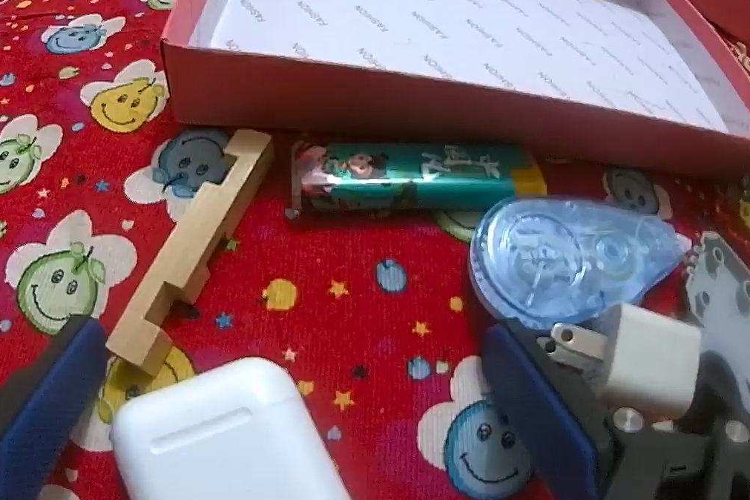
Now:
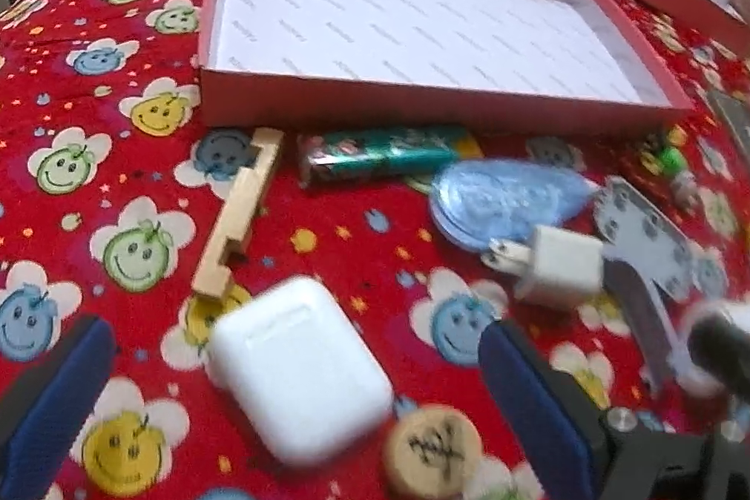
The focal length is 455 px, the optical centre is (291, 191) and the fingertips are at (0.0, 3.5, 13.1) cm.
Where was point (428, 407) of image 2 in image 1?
out of view
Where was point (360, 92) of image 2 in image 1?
[381, 86]
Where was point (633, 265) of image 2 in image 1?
[726, 357]
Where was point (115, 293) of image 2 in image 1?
[24, 333]
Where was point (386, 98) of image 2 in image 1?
[418, 97]
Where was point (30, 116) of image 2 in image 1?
out of view
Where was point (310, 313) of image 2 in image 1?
[250, 417]
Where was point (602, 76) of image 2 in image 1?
[687, 99]
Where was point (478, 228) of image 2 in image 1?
[531, 298]
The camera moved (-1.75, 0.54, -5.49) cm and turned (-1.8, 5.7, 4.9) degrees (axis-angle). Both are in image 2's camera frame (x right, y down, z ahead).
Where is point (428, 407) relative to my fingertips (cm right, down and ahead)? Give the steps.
In image 1: out of view, so can't triangulate
Depth ≈ 13.5 cm
Right of the camera ≈ 4.6 cm
Down from the camera ≈ 7.2 cm
From the fingertips = (right, down, depth) - fingertips = (4.6, 7.2, 13.5) - (0.0, 3.5, 13.1) = (4.6, 3.7, 0.4) cm
Between the fingers? no
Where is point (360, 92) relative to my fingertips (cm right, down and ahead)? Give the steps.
In image 1: (381, 86)
Lens distortion: small
Without the rotation = (381, 86) rotated by (1.8, -5.7, -4.9) degrees = (326, 67)
Disparity in x = 326 - 360 = -34 px
Pixels from centre = 326 - 291 = 35 px
Depth = (focal length · move right - pixels from centre · move ahead) / disparity = (455 · (-1.75) - 35 · (-5.49)) / (-34) = (-796.25 - (-192.15)) / (-34) = -604.1 / (-34) = 17.8 cm
Right of the camera = (x - centre x) · depth / focal length = (360 - 291) · 17.8 / 455 = 2.7 cm
Down from the camera = (y - centre y) · depth / focal length = (92 - 191) · 17.8 / 455 = -3.9 cm
From the fingertips = (right, down, depth) - fingertips = (2.7, -3.9, 17.8) - (0.0, 3.5, 13.1) = (2.7, -7.4, 4.7) cm
Between the fingers? no
